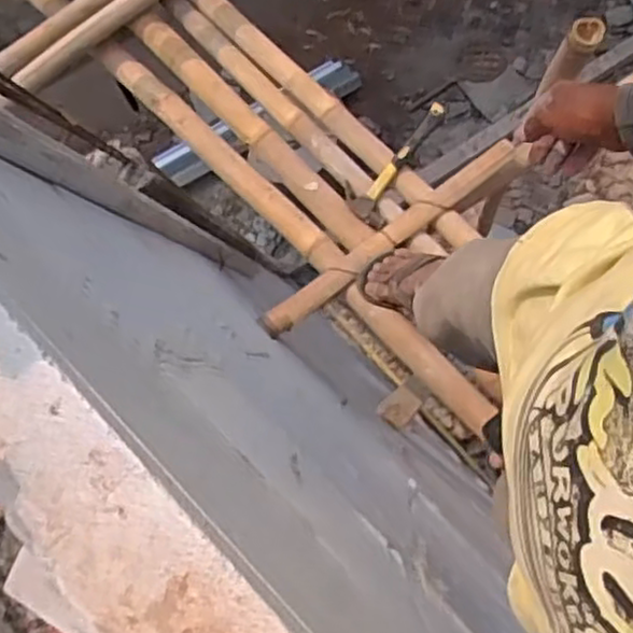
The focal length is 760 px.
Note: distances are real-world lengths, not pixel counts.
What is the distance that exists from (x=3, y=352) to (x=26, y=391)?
27 mm

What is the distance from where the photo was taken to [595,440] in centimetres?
32.0

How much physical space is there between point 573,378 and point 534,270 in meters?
0.21

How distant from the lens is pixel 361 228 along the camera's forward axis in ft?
4.72

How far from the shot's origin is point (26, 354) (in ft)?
1.55

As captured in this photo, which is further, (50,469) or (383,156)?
(383,156)

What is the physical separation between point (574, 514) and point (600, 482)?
0.03 m

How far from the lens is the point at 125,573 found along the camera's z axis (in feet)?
1.50

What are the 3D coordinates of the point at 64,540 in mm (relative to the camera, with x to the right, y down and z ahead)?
(-135, 116, 462)

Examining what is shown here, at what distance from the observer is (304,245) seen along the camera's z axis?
1472mm

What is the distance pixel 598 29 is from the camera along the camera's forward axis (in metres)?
1.04

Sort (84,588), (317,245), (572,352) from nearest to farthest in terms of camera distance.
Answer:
(572,352) → (84,588) → (317,245)

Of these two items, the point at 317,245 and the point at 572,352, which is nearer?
the point at 572,352

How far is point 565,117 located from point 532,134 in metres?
0.05

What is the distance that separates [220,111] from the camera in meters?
1.49

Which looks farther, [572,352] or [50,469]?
[50,469]

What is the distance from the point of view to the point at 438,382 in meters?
1.40

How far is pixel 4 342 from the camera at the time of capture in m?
0.47

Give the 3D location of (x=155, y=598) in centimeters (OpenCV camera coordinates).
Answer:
(-8.3, 14.4, 45.3)

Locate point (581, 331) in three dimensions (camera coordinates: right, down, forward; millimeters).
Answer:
(140, 6, 397)

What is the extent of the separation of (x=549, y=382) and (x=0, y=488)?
0.31 meters

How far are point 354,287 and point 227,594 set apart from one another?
3.222ft

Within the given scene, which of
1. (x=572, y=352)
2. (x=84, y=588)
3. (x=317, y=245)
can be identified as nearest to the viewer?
(x=572, y=352)
